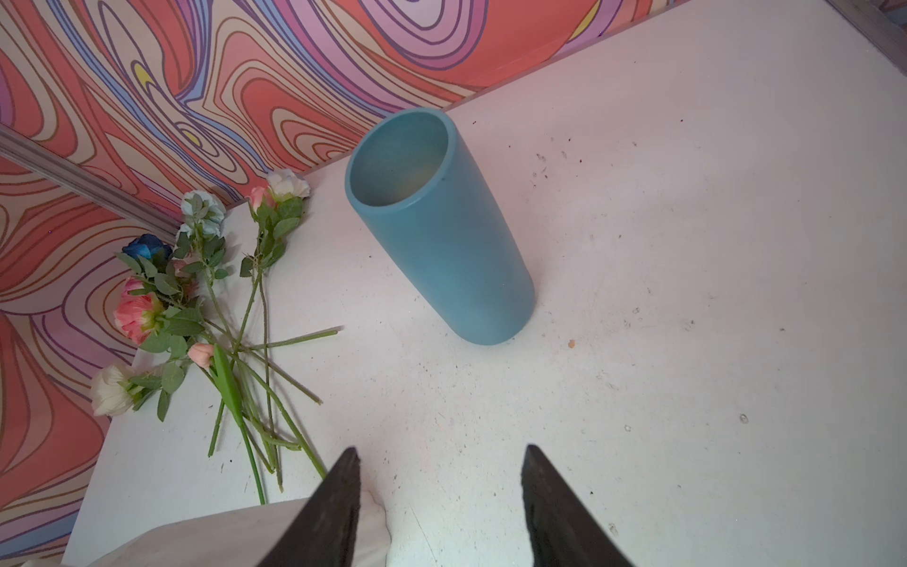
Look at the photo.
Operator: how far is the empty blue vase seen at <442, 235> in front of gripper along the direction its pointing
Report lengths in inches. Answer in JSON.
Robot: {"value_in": 4.5}
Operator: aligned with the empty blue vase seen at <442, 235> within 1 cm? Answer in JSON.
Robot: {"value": false}
